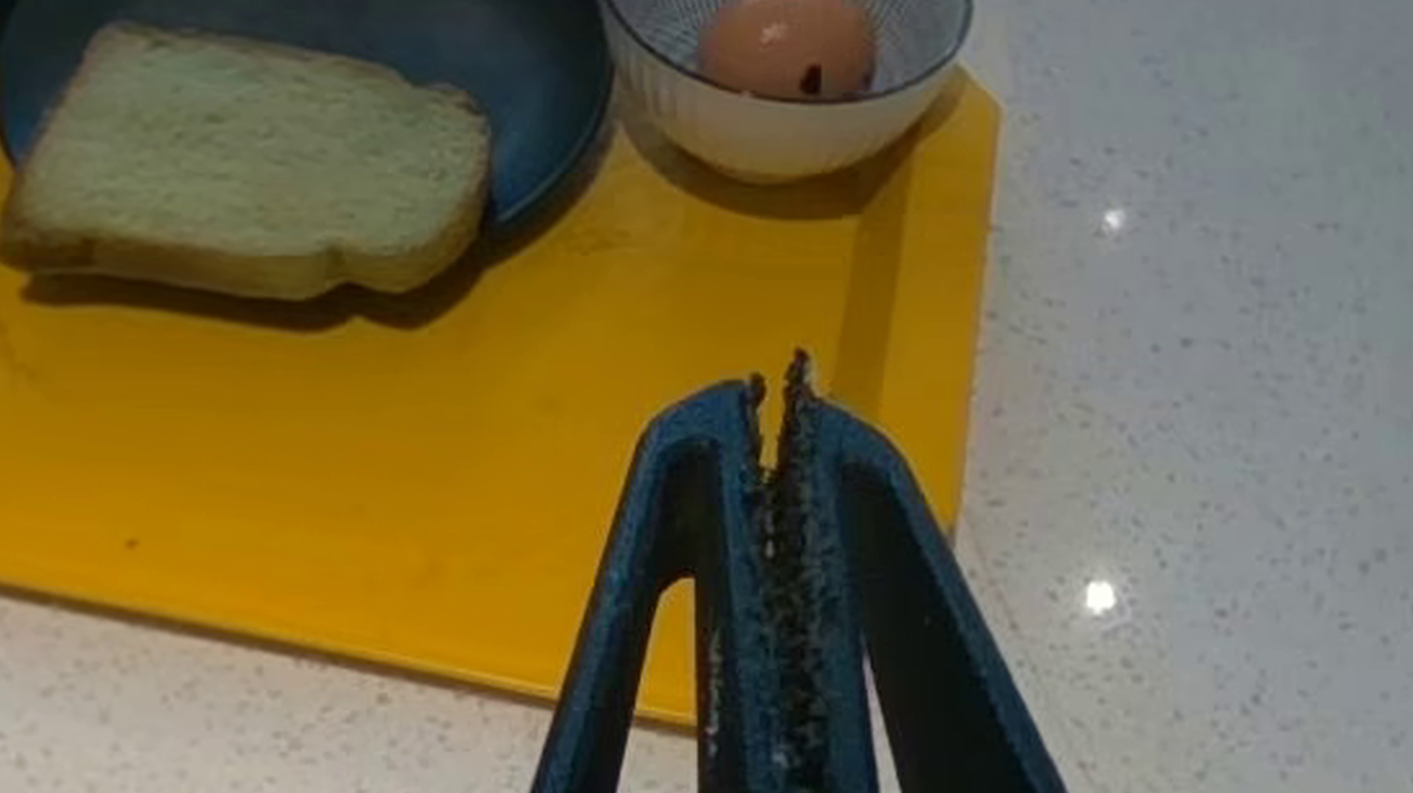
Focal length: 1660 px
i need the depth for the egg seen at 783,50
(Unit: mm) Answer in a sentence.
The distance from the camera to the egg seen at 783,50 is 522 mm.
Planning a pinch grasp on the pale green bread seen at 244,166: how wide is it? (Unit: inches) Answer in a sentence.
The breadth of the pale green bread seen at 244,166 is about 5.3 in.
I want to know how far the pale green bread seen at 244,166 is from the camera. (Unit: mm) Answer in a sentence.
The estimated depth of the pale green bread seen at 244,166 from the camera is 494 mm.
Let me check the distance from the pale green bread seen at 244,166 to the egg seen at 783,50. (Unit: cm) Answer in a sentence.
The distance separating the pale green bread seen at 244,166 and the egg seen at 783,50 is roughly 17.3 cm.
